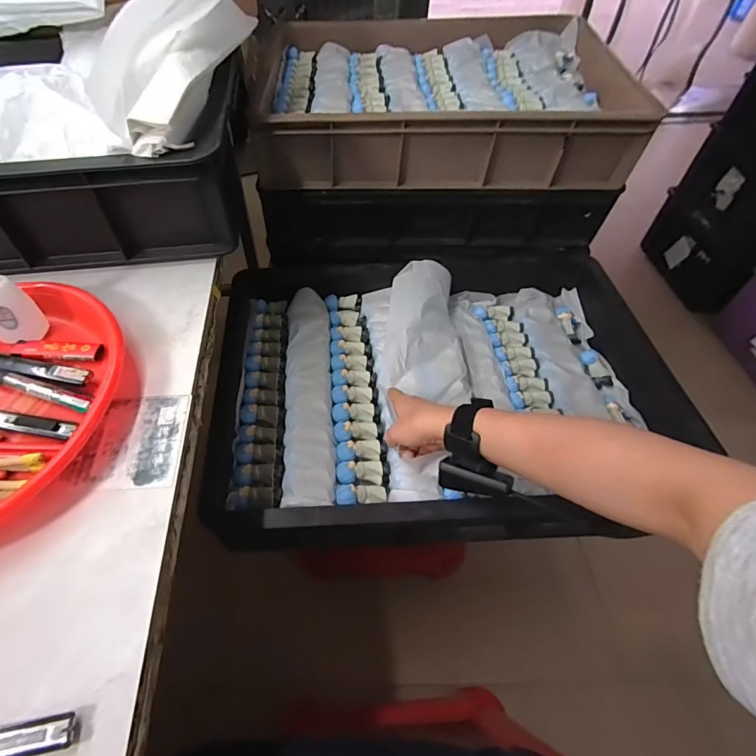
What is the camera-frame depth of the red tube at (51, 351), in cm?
39.0
